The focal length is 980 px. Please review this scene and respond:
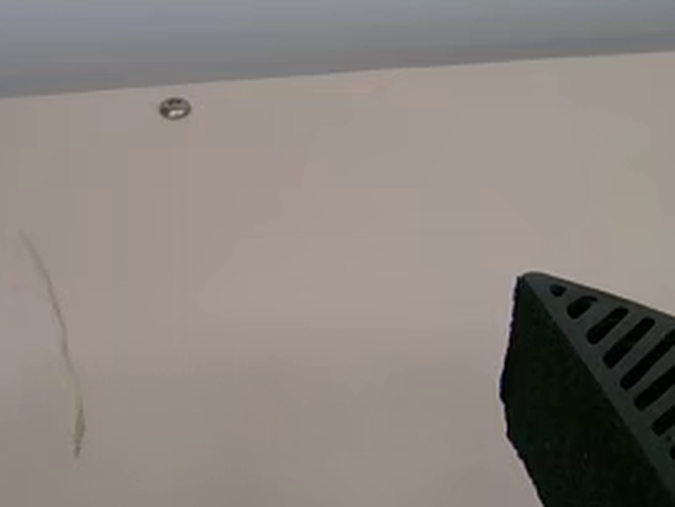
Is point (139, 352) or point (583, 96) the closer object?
point (139, 352)

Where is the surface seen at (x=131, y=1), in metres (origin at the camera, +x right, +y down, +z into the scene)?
(-0.099, -0.120, 0.464)

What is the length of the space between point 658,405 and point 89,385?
25.4cm

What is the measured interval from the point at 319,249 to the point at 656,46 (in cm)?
26.2

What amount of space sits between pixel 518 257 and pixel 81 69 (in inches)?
9.38

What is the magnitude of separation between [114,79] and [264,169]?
124mm

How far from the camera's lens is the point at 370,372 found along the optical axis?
1.094 feet

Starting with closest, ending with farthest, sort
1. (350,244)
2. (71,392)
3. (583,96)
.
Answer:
(71,392)
(350,244)
(583,96)

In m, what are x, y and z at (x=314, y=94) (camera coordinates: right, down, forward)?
(-0.011, -0.073, 0.453)

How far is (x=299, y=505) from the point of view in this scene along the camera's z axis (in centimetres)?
29.4

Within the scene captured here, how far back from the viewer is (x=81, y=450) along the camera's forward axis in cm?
30.2

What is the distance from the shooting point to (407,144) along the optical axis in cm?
42.8

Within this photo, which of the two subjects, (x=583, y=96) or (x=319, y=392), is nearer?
(x=319, y=392)

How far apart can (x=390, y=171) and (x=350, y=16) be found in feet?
0.38

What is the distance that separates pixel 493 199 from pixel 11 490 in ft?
0.72

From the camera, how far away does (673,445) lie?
0.09 meters

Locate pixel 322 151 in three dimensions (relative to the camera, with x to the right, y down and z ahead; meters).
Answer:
(-0.007, -0.043, 0.421)

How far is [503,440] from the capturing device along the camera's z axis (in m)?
0.32

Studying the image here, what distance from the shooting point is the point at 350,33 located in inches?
19.66

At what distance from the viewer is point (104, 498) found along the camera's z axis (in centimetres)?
29.1

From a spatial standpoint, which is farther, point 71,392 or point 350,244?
point 350,244

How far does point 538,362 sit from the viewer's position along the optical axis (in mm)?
120

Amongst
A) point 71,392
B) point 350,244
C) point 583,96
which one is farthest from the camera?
point 583,96
